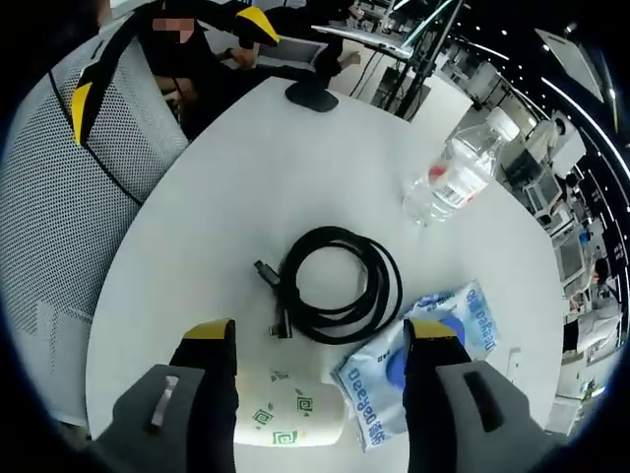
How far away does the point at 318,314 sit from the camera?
0.166 m

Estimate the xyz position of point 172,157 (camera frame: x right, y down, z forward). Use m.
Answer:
(-0.194, -0.102, 0.217)

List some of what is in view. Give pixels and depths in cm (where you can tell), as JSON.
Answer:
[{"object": "blue wipes packet", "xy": [478, 321], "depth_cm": 17.8}, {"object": "clear water bottle", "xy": [458, 177]}, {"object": "round white table", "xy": [226, 187], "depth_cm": 20.8}, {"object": "coiled black cable", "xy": [341, 296]}, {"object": "grey mesh chair", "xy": [59, 217]}]

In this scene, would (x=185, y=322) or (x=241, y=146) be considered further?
(x=241, y=146)

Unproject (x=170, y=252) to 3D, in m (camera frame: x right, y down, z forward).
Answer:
(-0.139, 0.018, 0.162)

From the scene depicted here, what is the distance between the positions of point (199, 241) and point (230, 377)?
0.463 feet

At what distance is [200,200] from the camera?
0.636 feet

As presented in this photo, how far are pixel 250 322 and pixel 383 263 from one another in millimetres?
136

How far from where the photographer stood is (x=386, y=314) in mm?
183

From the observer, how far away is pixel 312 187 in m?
0.235

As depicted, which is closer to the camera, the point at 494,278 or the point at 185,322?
the point at 185,322

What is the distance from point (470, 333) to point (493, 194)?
37.7cm

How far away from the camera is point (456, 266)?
234 millimetres

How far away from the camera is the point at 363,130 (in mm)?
320

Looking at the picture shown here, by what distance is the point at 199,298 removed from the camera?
6.00 inches

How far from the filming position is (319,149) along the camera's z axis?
0.269m

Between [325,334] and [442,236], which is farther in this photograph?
[442,236]

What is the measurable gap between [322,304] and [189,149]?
0.250 m
